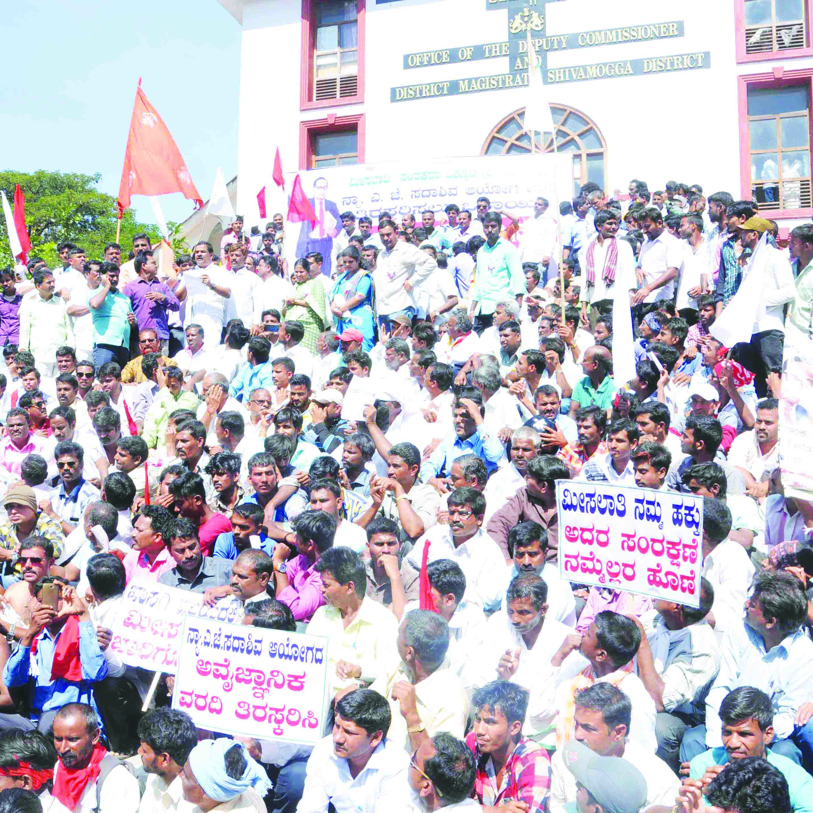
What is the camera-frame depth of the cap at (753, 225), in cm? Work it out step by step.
Edges: (742, 223), (773, 228)
Physical size parallel to the image plane ≈ 22.5 cm
Size in pixels = √((773 − 742)² + (228 − 223)²) = 31 px
Focal length ≈ 920 px
Depth = focal length × physical size ÷ size in pixels = 920 × 22.5 ÷ 31 = 667.7 cm
